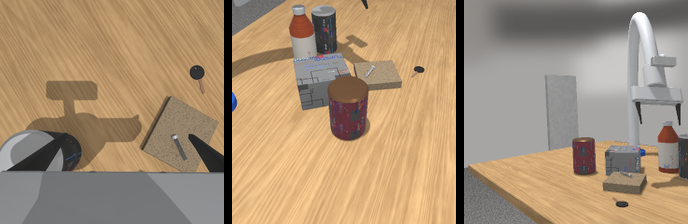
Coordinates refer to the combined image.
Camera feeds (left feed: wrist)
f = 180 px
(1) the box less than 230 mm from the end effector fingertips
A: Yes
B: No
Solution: A
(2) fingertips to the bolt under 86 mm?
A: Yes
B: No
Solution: B
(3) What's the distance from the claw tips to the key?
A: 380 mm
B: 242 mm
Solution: B
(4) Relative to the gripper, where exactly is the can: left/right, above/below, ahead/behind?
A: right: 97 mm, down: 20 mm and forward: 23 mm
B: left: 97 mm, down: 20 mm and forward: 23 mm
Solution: B
